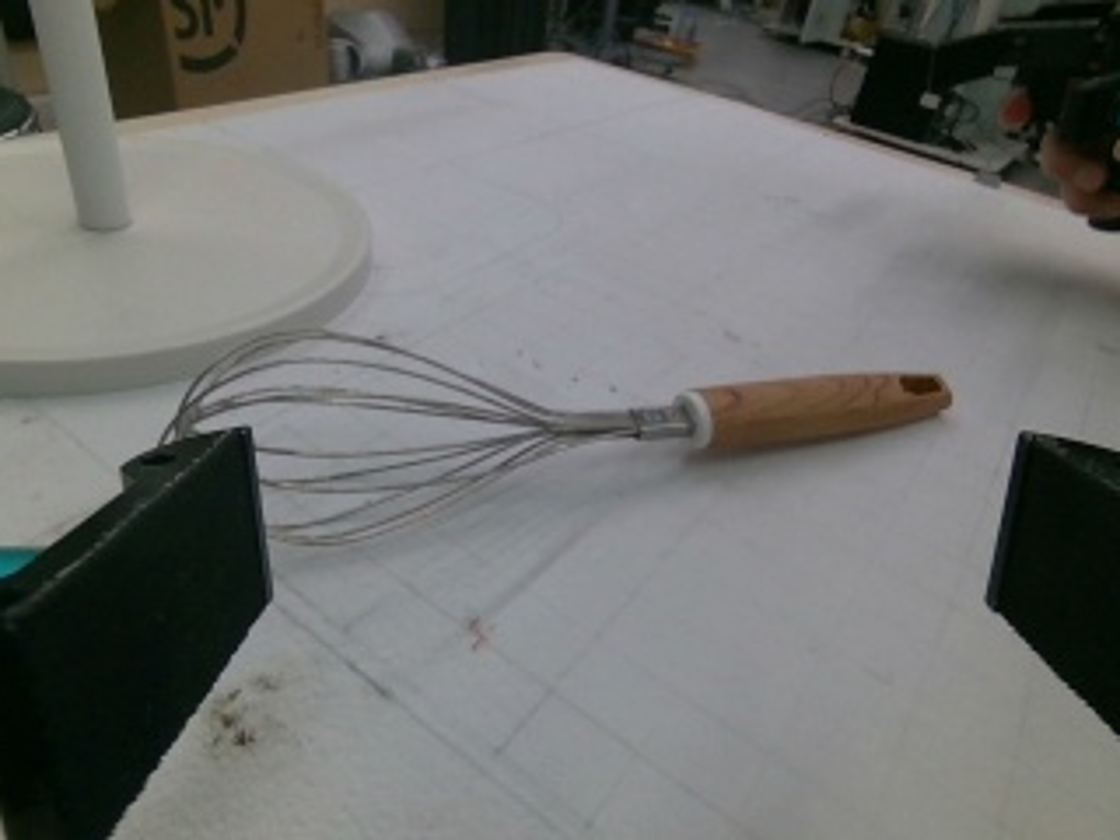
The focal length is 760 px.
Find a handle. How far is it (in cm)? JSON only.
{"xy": [750, 414], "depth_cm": 24.8}
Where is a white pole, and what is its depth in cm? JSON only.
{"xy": [64, 64], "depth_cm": 26.6}
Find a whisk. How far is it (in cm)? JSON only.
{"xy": [376, 481], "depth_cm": 22.4}
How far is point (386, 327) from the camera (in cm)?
29.3
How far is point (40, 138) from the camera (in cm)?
36.2
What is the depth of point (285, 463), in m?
0.22
